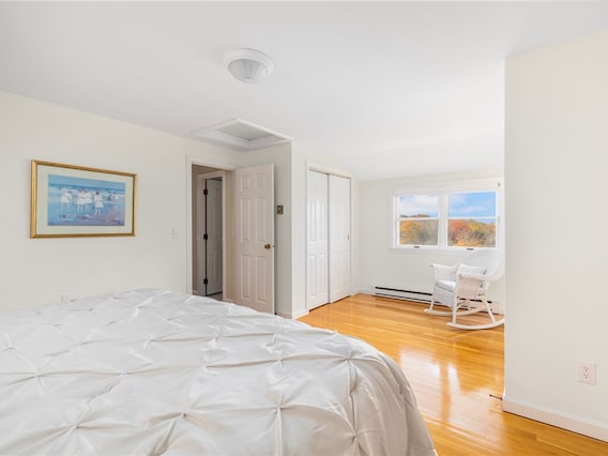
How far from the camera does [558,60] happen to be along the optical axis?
1727mm

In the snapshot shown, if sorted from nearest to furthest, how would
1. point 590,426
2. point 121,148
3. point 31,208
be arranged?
1. point 590,426
2. point 31,208
3. point 121,148

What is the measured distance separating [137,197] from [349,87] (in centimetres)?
247

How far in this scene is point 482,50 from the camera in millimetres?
1804

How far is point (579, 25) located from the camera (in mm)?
1556

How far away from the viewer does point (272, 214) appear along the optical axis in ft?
12.7

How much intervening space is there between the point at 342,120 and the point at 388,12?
1.55 m

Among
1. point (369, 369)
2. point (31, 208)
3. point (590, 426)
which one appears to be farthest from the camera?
point (31, 208)

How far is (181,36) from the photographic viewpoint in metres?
1.75

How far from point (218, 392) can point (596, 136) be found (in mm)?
2295

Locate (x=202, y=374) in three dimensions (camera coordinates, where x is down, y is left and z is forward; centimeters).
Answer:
(46, 31, 94)

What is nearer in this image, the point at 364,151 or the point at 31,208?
the point at 31,208

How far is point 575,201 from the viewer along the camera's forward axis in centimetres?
168

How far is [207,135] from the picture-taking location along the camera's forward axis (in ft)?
11.7

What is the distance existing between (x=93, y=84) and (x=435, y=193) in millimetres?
4369

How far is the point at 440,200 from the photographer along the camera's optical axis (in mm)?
4562

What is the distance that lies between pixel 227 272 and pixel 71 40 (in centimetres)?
317

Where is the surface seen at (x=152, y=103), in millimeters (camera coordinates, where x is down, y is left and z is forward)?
(-1108, 1340, 2686)

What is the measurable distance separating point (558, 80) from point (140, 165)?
3.69m

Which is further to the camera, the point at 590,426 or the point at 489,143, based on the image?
the point at 489,143

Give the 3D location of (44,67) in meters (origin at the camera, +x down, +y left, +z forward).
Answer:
(-1.10, 1.78, 2.12)

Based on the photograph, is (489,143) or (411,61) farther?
(489,143)

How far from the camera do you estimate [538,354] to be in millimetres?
1782
